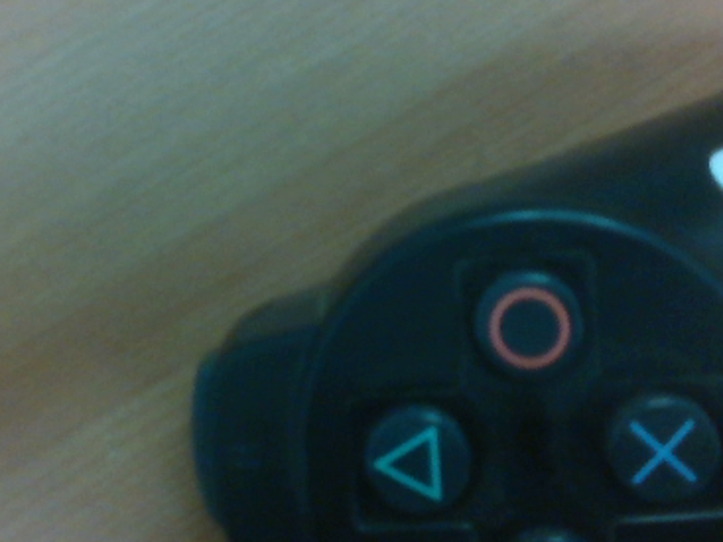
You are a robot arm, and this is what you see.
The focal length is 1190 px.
Q1. What's the distance from my viewpoint to point x=343, y=182?
A1. 14.0 cm, roughly.

Q2. Tell me the distance from the viewpoint to point x=69, y=107.
A2. That's 13.3 cm.

Q3. Report the depth value at point x=93, y=85.
A3. About 13.3 cm from the camera.

